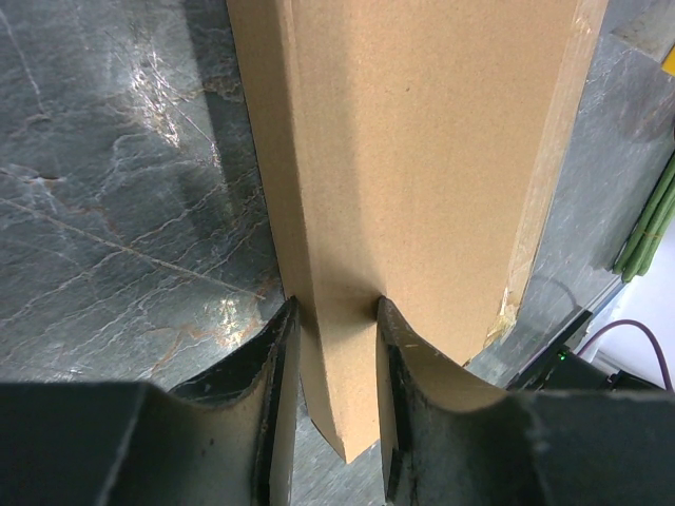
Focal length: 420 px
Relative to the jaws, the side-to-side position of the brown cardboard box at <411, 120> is 2.1 cm right.
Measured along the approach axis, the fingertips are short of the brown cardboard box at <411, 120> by 1.9 cm.
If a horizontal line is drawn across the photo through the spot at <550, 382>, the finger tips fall above it.
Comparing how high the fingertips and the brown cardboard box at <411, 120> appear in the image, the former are lower.
